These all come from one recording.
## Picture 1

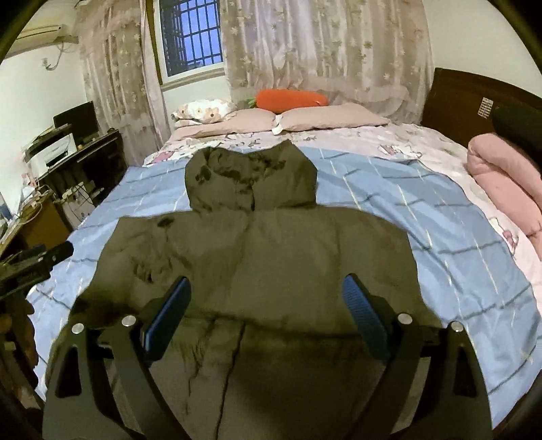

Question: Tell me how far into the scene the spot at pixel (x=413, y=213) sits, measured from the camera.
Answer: 40.4 cm

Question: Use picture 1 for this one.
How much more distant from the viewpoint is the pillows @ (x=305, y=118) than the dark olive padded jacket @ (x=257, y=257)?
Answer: 79.0 cm

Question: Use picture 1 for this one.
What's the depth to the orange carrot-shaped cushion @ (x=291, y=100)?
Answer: 122.1 cm

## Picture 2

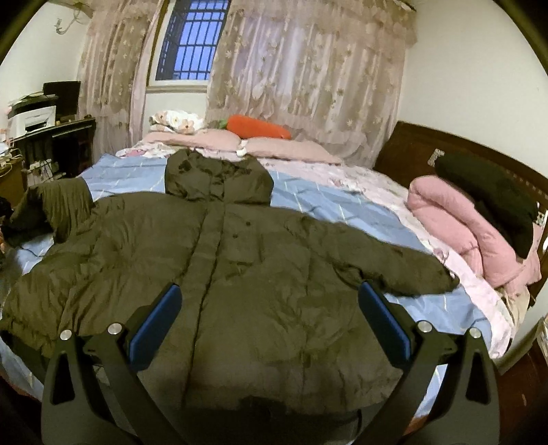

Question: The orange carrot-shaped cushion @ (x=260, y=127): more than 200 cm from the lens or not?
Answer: No

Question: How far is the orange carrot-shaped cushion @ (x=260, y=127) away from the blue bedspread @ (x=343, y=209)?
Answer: 107.5 cm

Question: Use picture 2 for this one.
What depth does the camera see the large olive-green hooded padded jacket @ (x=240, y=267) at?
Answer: 36.1 cm

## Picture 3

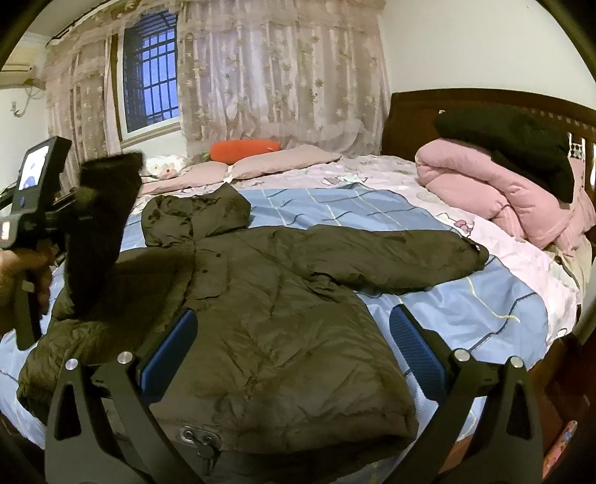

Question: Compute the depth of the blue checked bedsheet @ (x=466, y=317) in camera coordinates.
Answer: 27.6 cm

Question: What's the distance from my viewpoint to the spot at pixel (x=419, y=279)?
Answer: 34.5 cm

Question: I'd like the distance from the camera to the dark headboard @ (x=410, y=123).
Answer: 139.5 cm

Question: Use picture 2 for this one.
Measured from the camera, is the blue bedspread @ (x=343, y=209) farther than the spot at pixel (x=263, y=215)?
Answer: Yes

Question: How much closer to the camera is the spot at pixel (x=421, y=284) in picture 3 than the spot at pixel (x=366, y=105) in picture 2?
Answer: 117.1 cm

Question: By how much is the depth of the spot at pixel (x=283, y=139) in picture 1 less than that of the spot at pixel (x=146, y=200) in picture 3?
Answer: 18.0 cm

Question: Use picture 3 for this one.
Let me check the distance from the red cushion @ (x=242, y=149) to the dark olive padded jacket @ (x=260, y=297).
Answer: 135.6 cm

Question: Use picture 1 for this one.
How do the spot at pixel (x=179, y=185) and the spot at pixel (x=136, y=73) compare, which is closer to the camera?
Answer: The spot at pixel (x=179, y=185)

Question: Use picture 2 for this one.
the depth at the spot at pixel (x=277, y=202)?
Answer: 65.0 cm

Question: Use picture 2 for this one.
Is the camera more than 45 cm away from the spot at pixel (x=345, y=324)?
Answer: No

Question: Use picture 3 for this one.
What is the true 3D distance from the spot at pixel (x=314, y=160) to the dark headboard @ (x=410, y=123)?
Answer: 83.8 cm

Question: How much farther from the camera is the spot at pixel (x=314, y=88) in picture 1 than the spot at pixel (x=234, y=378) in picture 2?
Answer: 110.2 cm

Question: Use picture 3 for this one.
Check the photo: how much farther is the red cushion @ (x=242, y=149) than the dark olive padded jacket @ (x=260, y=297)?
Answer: 110.0 cm

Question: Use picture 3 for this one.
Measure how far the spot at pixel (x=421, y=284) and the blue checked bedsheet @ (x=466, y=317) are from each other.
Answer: 10.2 cm

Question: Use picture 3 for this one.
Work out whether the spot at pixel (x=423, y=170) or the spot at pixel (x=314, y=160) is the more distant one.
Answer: The spot at pixel (x=314, y=160)

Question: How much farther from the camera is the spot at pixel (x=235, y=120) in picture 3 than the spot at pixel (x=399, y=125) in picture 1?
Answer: 33.7 cm

